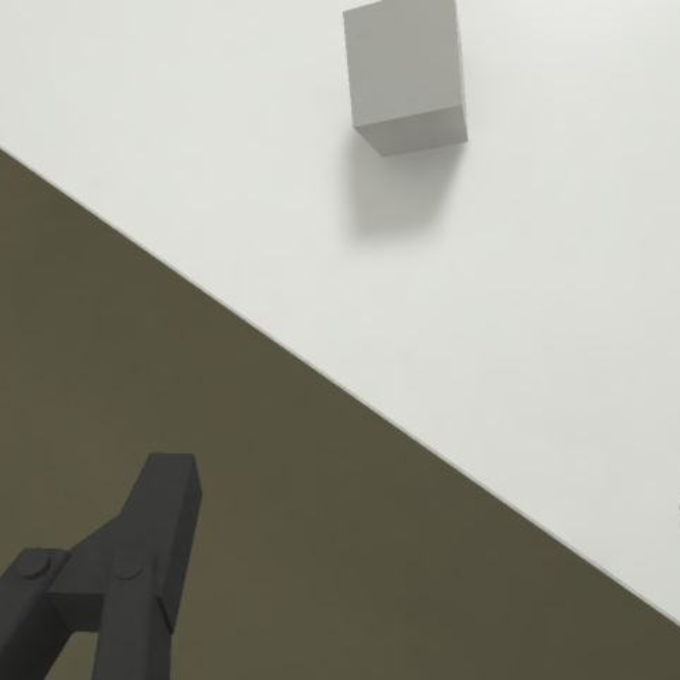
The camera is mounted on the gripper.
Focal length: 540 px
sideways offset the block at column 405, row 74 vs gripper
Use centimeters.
Roughly 0.3 centimetres to the left.

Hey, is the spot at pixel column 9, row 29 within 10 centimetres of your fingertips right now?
no

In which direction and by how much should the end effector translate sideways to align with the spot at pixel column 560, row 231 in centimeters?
From here, 5.2 centimetres to the right.

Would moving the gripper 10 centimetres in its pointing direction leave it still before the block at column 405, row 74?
no

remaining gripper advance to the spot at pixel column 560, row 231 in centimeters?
9.1 centimetres more.

